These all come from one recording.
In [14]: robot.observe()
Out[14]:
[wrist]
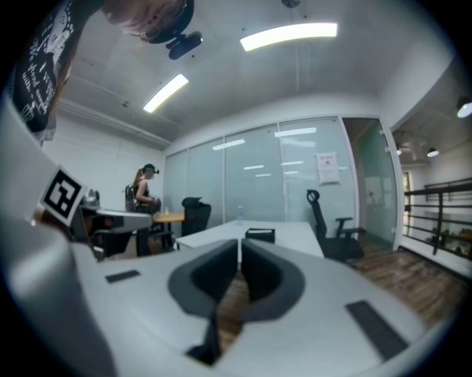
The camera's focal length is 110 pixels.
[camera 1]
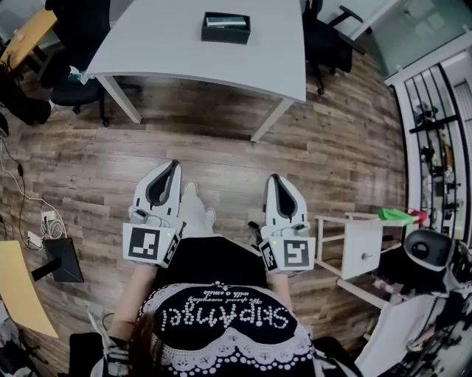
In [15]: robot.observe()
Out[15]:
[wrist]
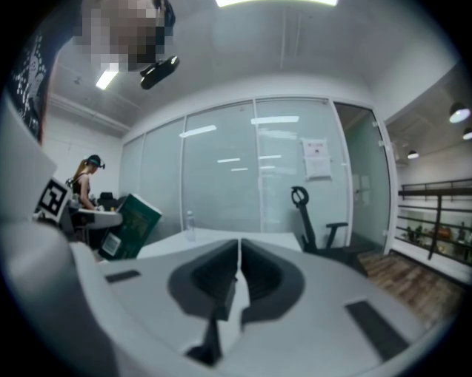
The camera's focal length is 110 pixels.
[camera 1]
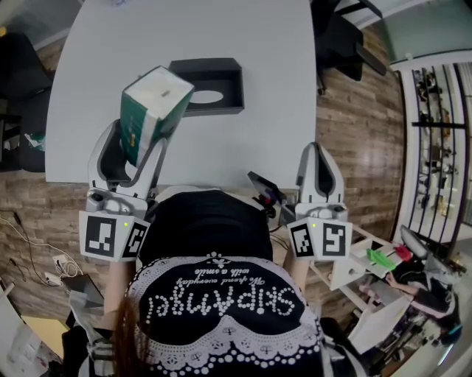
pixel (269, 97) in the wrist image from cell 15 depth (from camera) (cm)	120
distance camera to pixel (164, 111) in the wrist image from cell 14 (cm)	262
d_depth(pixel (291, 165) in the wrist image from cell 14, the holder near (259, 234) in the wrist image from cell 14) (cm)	90
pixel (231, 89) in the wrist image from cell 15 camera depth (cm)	139
